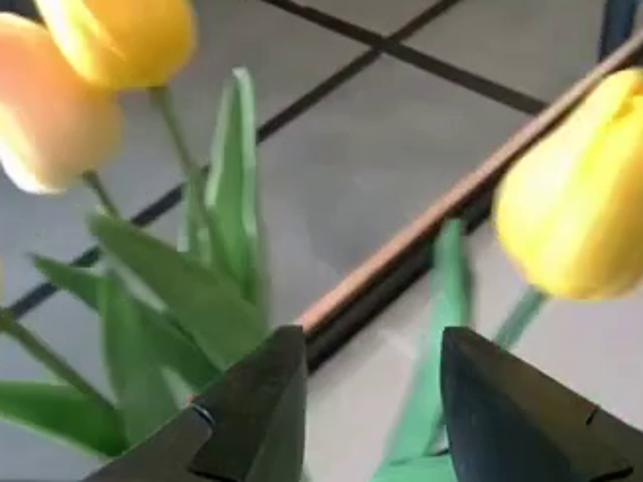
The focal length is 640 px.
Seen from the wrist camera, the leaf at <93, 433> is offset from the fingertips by 0.076 meters to the left.
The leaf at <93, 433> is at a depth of 0.183 meters.
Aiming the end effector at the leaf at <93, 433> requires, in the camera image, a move down.
